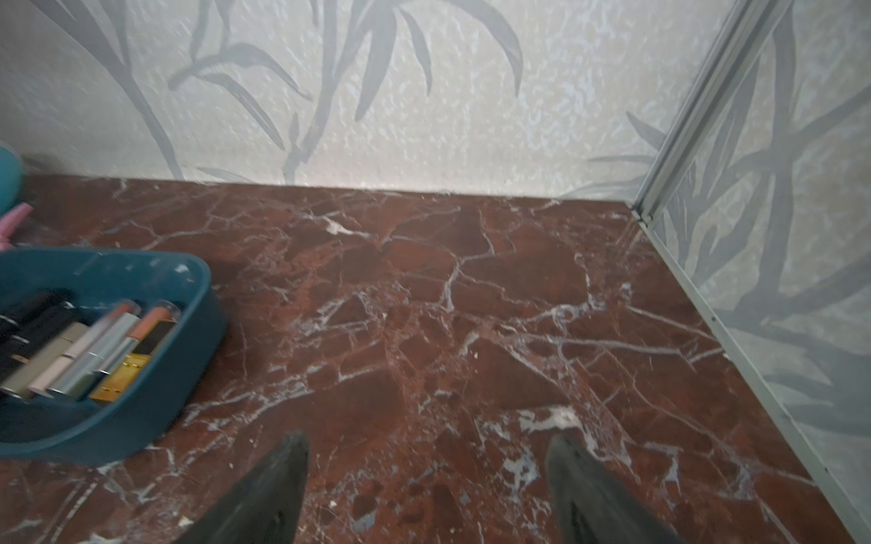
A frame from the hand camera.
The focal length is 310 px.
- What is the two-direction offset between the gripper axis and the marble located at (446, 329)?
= right by 0.019 meters; down by 0.103 meters
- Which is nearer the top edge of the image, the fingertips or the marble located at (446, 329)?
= the marble located at (446, 329)
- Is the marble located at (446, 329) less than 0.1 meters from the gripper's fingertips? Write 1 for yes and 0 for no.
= 0
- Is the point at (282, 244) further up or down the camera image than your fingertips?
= up
